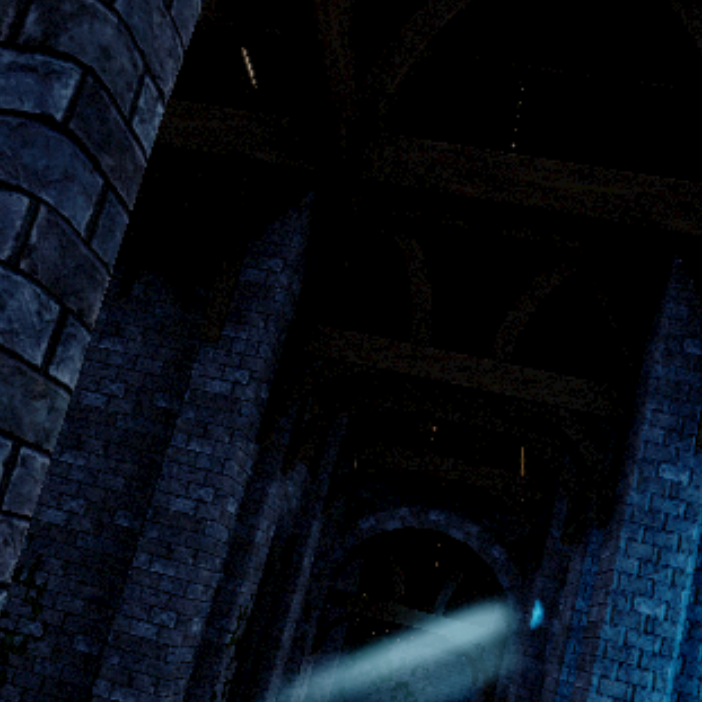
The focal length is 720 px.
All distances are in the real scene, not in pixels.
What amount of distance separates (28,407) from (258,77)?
7441 mm

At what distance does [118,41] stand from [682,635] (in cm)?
776

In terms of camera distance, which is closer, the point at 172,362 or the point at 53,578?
the point at 53,578

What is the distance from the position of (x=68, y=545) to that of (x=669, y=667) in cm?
700

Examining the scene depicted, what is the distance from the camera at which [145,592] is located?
7.92 m

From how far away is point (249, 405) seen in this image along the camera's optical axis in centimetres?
867

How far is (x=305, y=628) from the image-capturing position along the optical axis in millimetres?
15689

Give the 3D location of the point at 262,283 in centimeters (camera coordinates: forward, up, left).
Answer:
(925, 74, 109)

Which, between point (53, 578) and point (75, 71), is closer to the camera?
point (75, 71)

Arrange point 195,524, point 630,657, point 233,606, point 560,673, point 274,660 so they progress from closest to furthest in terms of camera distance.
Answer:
1. point 630,657
2. point 195,524
3. point 560,673
4. point 233,606
5. point 274,660

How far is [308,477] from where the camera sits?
13.8 meters

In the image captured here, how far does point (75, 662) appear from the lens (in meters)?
7.98

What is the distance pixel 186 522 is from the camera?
26.9ft

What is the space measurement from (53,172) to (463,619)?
2514 cm

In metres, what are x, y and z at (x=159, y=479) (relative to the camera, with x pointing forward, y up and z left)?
(8.46, -1.58, 2.29)

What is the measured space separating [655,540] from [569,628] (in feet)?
7.24

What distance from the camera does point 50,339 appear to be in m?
2.10

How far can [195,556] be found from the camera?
26.3ft

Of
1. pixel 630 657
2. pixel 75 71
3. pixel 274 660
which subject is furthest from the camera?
pixel 274 660

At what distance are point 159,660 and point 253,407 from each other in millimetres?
3160

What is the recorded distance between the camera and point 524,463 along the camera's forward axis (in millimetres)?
16557

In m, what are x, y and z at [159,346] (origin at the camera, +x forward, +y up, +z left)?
(9.41, -0.02, 2.46)

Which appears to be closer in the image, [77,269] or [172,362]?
[77,269]
